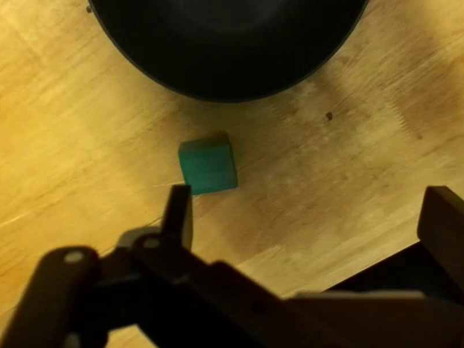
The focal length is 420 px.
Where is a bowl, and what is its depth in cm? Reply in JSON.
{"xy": [231, 41], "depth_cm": 31.5}
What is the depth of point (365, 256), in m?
0.397
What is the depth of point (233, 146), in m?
0.362
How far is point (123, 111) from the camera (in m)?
0.353
